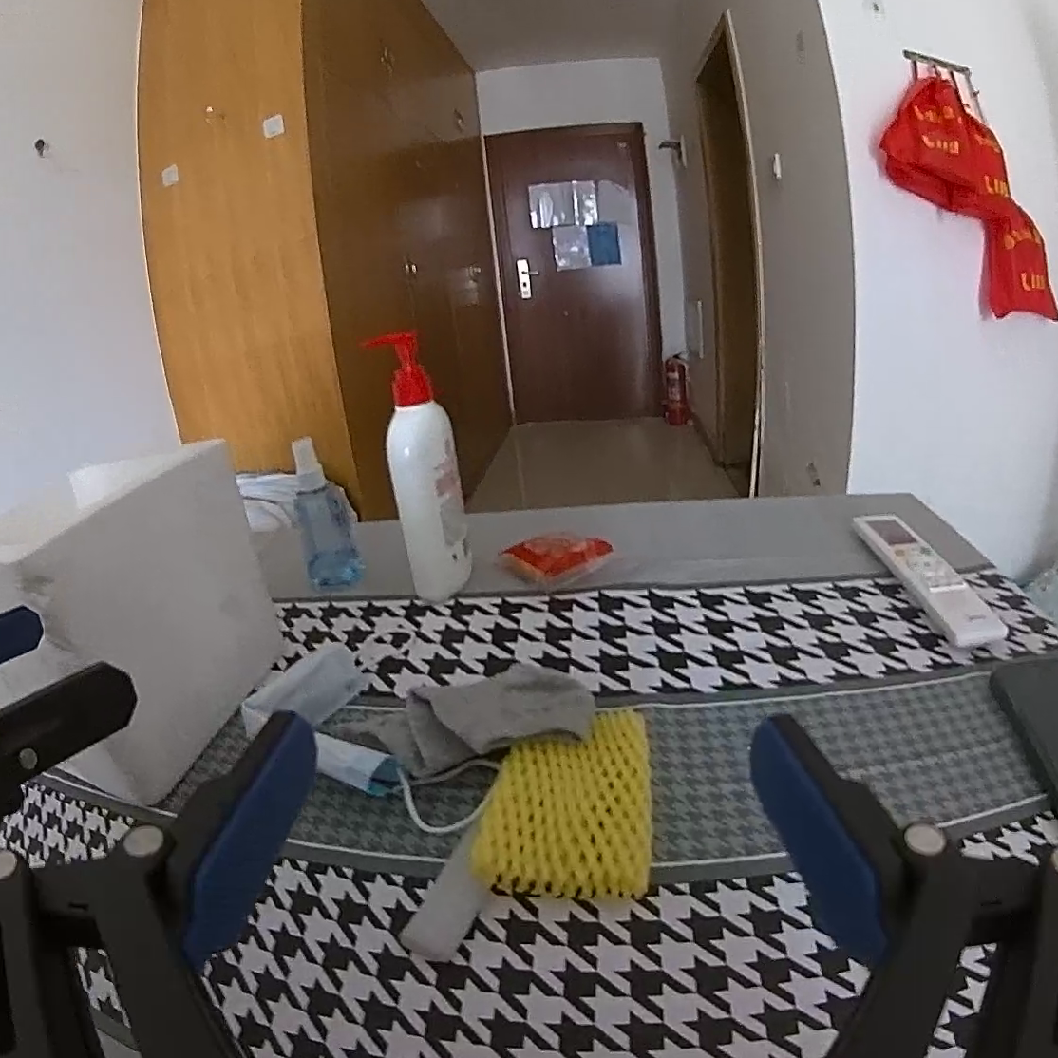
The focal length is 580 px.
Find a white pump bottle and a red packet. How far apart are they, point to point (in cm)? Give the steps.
White pump bottle: pixel (427, 500), depth ≈ 40.7 cm
Red packet: pixel (556, 557), depth ≈ 43.8 cm
Difference in the image plane ≈ 10.0 cm
Depth difference = 43.8 - 40.7 = 3.1 cm
Distance = sqrt(difference in the image plane^2 + depth difference^2) = sqrt(10.0^2 + 3.1^2) = 10.5 cm
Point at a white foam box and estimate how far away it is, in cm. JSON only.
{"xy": [133, 614], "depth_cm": 25.6}
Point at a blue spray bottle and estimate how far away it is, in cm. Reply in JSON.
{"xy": [323, 529], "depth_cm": 46.0}
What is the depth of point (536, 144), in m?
3.077
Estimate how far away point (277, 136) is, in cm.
110.3
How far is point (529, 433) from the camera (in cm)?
370.1
